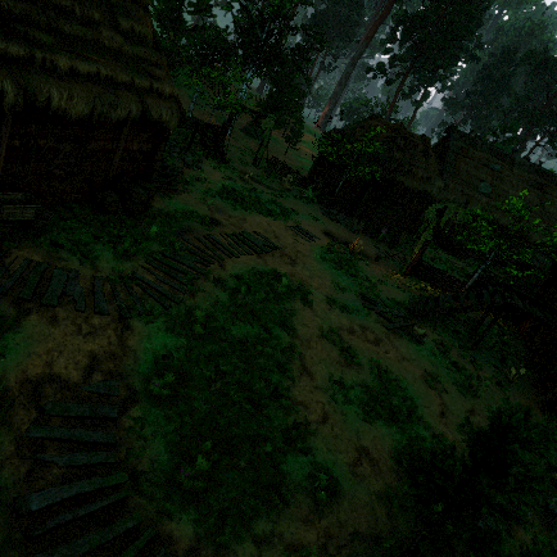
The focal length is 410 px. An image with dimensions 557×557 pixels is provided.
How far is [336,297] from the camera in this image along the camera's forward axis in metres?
15.2

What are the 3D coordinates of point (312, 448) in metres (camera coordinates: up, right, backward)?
(-3.45, 0.64, -9.08)

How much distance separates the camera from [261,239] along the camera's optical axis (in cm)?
1648

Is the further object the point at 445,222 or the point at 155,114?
the point at 445,222

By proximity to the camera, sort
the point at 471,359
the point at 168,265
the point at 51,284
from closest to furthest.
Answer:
the point at 51,284, the point at 168,265, the point at 471,359

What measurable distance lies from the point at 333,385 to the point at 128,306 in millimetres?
5463

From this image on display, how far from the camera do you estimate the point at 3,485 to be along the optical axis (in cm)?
565

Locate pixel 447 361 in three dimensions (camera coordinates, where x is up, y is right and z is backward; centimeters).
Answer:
(-259, 540, -1445)

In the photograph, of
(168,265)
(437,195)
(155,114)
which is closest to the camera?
(168,265)

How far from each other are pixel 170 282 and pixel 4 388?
16.2 ft

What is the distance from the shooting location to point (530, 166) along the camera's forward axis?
1300 inches

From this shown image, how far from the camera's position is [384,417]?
10954mm

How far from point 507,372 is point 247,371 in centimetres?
999

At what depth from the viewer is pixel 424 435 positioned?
11264 millimetres

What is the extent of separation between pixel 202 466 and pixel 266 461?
60.9 inches

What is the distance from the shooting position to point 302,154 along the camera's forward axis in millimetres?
45283

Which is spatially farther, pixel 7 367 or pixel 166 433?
pixel 166 433

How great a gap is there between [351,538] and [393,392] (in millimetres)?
4646

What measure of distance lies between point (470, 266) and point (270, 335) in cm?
2209

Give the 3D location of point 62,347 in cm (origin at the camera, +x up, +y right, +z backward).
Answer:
(-127, -405, -747)

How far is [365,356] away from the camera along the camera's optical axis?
12.8 metres

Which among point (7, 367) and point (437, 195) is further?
point (437, 195)

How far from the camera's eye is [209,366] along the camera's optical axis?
9303mm
